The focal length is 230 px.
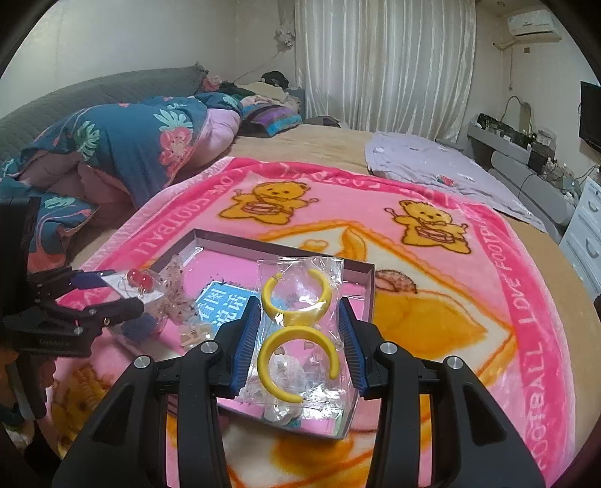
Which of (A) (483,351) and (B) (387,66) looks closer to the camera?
(A) (483,351)

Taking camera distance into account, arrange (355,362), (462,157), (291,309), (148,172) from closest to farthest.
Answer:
(355,362)
(291,309)
(148,172)
(462,157)

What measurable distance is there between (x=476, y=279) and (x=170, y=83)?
6.764 feet

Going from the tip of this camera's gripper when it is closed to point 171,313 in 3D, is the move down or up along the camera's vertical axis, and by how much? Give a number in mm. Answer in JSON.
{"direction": "down", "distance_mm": 48}

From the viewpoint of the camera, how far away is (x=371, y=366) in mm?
68

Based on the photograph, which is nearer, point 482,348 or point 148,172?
point 482,348

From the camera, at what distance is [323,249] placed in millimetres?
387

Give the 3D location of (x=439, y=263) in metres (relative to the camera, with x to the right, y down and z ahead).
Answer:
(0.253, 0.030, 0.358)

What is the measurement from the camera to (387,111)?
6.914 ft

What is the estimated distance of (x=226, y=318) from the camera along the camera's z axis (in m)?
0.27

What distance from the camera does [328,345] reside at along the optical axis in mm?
98

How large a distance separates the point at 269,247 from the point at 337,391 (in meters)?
0.26

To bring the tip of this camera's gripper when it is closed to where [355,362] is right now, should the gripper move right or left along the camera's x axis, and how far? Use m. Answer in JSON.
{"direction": "right", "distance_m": 0.020}

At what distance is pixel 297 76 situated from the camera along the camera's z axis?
2.13 meters

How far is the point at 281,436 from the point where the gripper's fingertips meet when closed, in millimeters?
146

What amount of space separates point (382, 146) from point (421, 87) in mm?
1754

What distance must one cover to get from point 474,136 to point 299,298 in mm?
2935

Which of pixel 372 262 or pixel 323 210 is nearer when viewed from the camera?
pixel 372 262

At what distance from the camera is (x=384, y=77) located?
1.86 meters

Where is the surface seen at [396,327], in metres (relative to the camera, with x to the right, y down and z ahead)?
(0.125, 0.104, 0.263)

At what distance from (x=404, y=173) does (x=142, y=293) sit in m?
0.75

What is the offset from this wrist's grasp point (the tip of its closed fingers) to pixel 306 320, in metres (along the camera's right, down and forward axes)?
(0.003, -0.001, -0.024)

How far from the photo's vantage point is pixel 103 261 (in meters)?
0.35

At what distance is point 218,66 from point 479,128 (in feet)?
9.67

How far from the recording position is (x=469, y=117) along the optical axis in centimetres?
184.0

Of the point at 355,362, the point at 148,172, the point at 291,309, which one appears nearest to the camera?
the point at 355,362

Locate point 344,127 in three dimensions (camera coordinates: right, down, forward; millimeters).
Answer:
(492, -1267, 2191)
